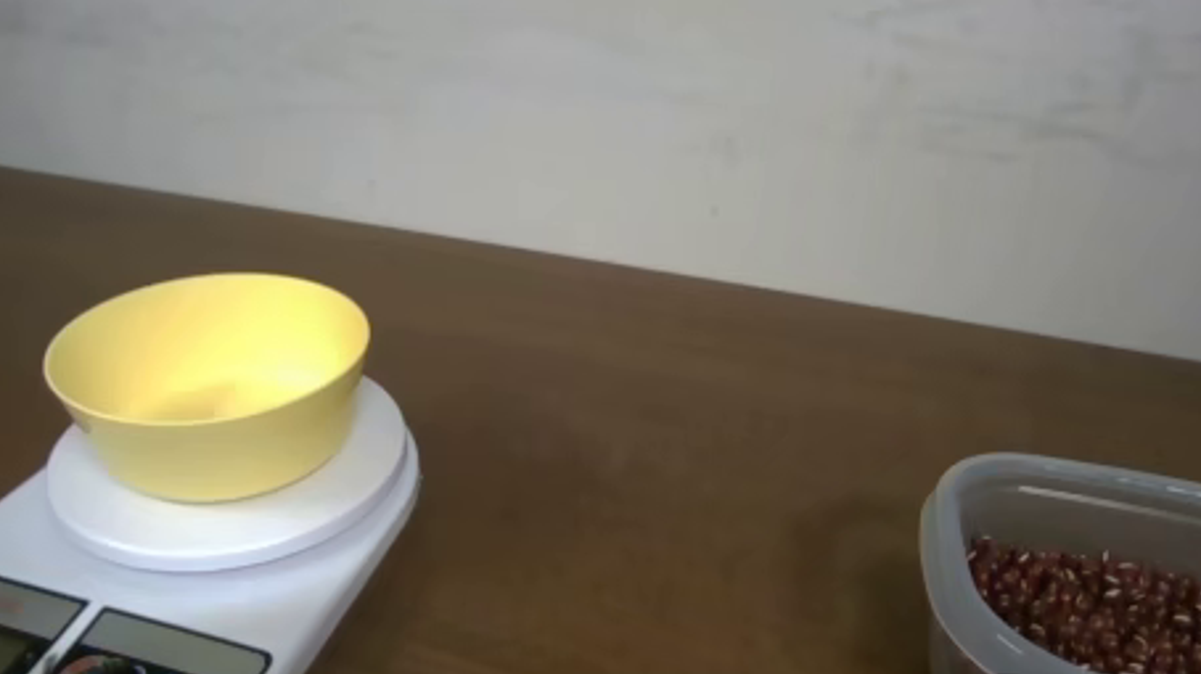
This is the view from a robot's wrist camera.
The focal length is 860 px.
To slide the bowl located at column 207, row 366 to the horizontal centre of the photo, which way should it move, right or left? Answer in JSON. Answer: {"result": "right"}
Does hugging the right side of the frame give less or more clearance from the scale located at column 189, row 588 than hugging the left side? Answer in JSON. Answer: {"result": "more"}
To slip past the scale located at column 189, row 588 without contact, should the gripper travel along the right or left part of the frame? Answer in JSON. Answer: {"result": "right"}
